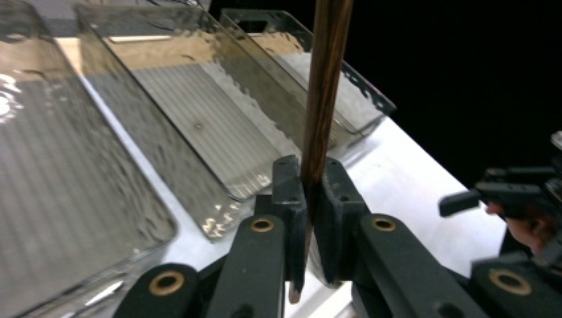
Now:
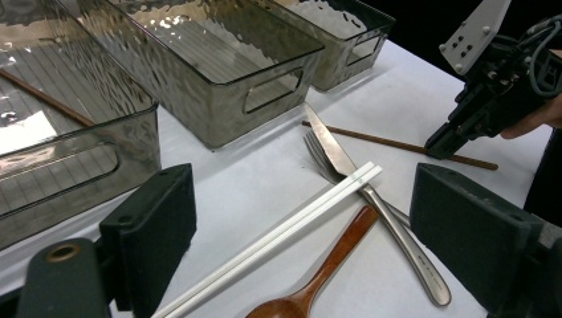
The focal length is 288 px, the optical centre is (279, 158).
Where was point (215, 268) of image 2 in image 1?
out of view
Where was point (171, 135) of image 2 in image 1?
hidden
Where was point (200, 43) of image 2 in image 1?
[204, 95]
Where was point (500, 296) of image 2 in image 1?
on the gripper
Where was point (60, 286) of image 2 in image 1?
on the gripper
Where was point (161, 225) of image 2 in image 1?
on the gripper
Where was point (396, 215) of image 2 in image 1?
out of view
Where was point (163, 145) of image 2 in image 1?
hidden
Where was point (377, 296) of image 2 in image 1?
out of view
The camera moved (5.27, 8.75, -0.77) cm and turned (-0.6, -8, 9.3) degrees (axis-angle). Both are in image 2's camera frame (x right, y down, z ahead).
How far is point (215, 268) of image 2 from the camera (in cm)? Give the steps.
Same point in image 1: out of view, so can't triangulate
Estimated depth ≈ 20.6 cm
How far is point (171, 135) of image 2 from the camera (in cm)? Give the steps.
Same point in image 1: hidden, so can't triangulate
Estimated depth ≈ 28.0 cm
